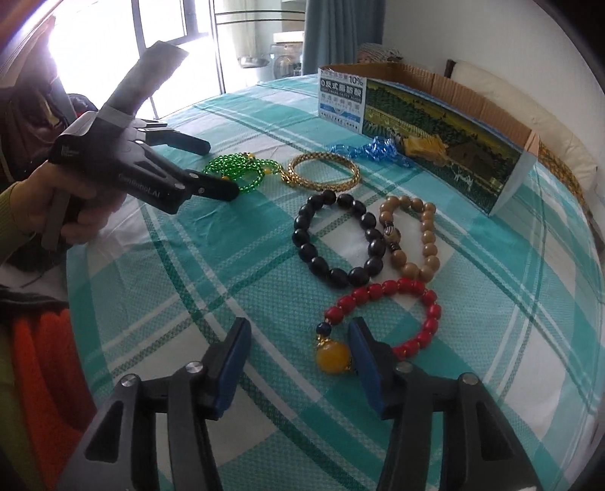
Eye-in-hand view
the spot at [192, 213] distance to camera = 180 mm
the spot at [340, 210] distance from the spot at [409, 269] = 72 mm
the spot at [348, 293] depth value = 135 mm
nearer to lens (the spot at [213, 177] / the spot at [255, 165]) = the spot at [213, 177]
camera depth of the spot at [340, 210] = 177 mm
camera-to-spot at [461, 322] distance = 120 mm
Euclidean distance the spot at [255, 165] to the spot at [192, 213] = 74 mm
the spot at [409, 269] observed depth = 134 mm
